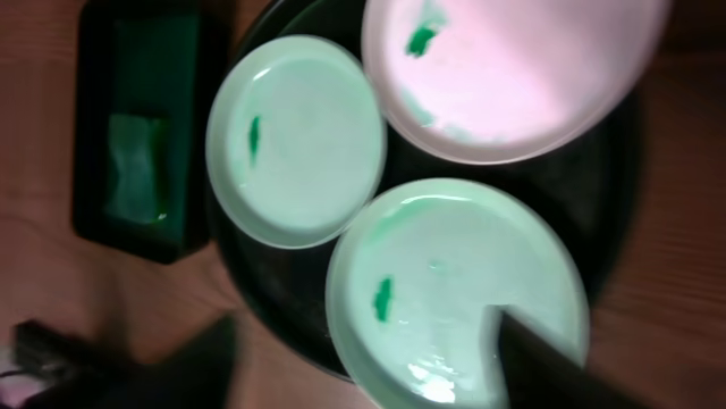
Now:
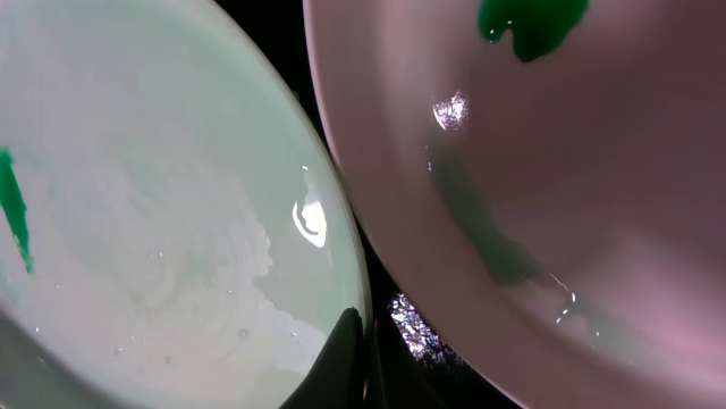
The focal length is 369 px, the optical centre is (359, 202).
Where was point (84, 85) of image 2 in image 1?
[298, 74]
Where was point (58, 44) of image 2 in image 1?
[293, 62]
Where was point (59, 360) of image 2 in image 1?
[255, 203]
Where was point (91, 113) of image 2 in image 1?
[298, 83]
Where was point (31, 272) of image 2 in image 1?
[253, 158]
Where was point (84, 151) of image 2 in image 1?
[292, 98]
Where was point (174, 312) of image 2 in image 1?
[315, 162]
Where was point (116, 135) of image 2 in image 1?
[306, 90]
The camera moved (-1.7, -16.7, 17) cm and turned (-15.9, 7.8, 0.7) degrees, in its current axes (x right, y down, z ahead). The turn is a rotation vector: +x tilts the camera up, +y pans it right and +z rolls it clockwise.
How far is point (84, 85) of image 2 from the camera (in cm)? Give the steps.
Same point in image 1: (298, 74)
Lens distortion: small
Corrected for the turn = (298, 74) rotated by (15.9, -7.8, -0.7) degrees = (228, -63)
Parallax in y = -63 − 85 = -148 px
Pixels from centre = -63 − 202 = -265 px
Depth = (focal length × move down − pixels from centre × move ahead) / parallax = (369 × (-16.7) − (-265) × 17) / (-148) = (-6162.3 − (-4505)) / (-148) = -1657.3 / (-148) = 11.2 cm
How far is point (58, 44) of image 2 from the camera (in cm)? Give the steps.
Same point in image 1: (293, 62)
Lens distortion: small
Corrected for the turn = (293, 62) rotated by (15.9, -7.8, -0.7) degrees = (220, -81)
Parallax in x = 220 − 58 = 162 px
Pixels from centre = 220 − 359 = -139 px
Depth = (focal length × move right − pixels from centre × move ahead) / parallax = (369 × (-1.7) − (-139) × 17) / 162 = (-627.3 − (-2363)) / 162 = 1735.7 / 162 = 10.7 cm
